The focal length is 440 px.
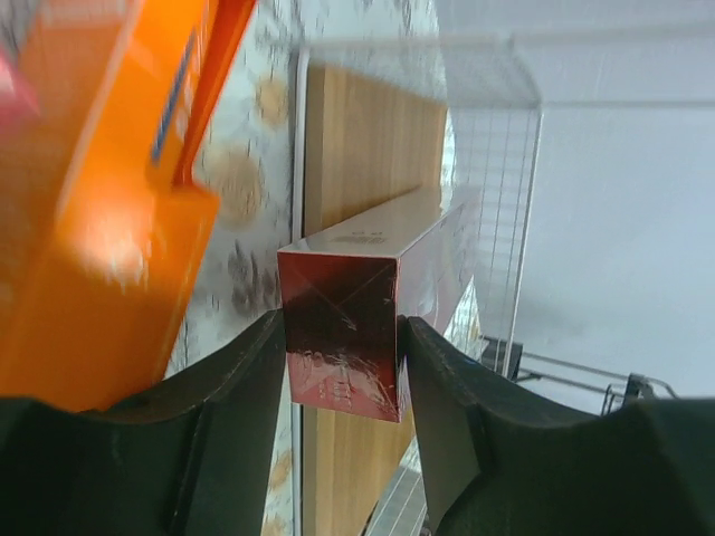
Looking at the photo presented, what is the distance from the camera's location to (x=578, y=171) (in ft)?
1.398

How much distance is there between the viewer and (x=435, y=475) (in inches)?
3.91

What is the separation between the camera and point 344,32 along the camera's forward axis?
20.7 cm

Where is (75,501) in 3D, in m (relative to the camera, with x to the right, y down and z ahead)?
(-0.026, 0.022, 0.042)

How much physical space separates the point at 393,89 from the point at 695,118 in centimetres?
27.3

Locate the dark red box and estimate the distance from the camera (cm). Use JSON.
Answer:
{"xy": [369, 251], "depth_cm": 13.3}

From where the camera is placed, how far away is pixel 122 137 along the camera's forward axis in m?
0.078

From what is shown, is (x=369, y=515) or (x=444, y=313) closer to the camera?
(x=444, y=313)

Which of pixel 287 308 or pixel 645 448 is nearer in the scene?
pixel 645 448

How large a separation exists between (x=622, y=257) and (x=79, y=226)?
572mm

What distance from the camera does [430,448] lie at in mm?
104

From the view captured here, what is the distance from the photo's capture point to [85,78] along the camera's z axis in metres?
0.076

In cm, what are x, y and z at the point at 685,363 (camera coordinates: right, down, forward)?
(52.0, 14.1, 66.8)

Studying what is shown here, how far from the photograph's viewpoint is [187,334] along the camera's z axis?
0.147 meters

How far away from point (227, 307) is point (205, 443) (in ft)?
0.327

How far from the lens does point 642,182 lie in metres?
0.411

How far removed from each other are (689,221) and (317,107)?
437mm

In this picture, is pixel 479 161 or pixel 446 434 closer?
pixel 446 434
